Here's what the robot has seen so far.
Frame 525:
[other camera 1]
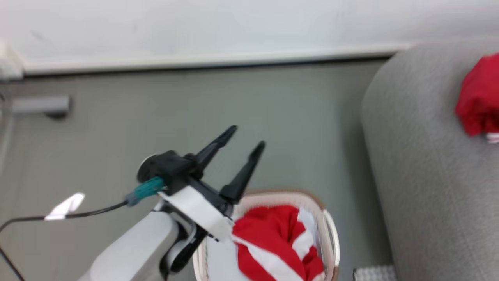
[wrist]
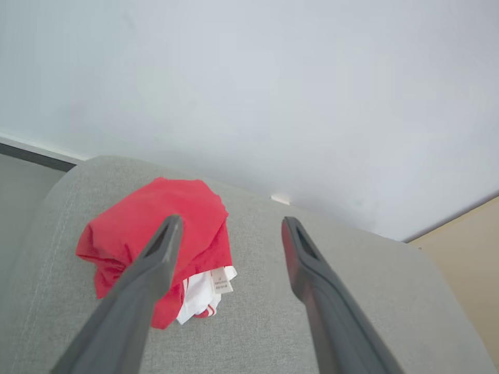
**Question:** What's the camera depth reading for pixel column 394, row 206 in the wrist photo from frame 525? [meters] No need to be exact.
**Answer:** Estimated at 0.85 m.

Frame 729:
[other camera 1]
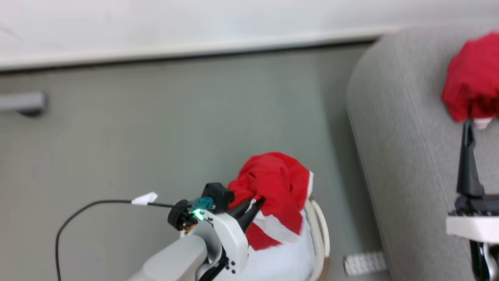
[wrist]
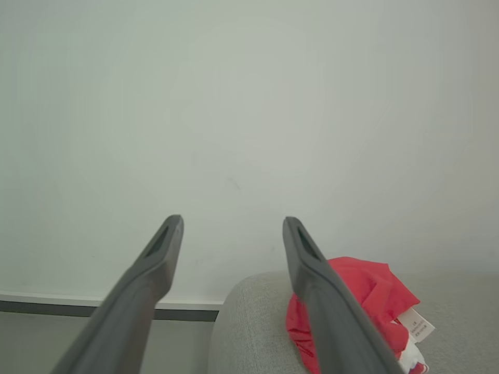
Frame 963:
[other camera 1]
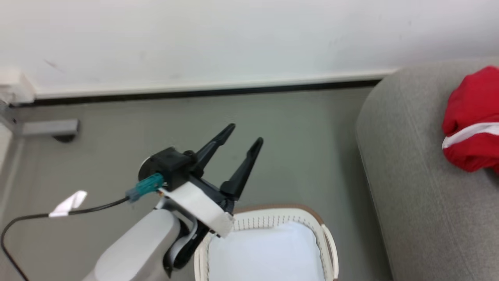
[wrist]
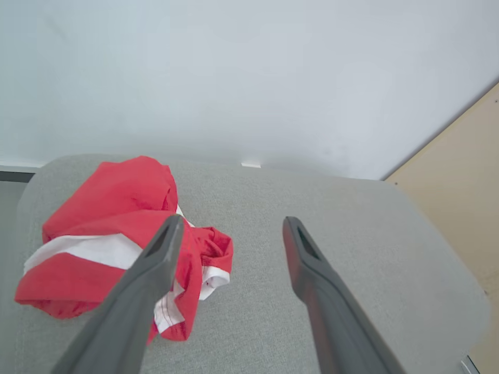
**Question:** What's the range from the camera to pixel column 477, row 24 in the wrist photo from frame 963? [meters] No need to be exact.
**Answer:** The camera is 0.57 m from pixel column 477, row 24 in the wrist photo from frame 963.

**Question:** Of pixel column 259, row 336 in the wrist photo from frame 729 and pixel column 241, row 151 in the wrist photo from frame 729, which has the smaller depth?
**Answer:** Should be pixel column 259, row 336 in the wrist photo from frame 729.

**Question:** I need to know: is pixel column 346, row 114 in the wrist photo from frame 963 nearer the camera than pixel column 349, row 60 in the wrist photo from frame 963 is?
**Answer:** no

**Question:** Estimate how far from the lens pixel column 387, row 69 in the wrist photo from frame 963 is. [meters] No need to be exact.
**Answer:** Pixel column 387, row 69 in the wrist photo from frame 963 sits about 0.60 m away.

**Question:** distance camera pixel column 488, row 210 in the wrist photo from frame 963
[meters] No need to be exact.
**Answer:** Close to 0.72 m.

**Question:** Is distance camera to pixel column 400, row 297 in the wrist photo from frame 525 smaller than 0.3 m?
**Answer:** no

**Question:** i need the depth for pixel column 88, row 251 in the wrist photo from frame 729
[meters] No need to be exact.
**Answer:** It's about 0.64 m away.

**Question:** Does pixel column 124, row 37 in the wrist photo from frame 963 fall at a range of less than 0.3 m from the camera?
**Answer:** no

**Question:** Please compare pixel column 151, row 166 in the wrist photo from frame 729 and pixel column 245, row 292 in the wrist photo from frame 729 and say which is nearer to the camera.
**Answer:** That would be pixel column 245, row 292 in the wrist photo from frame 729.

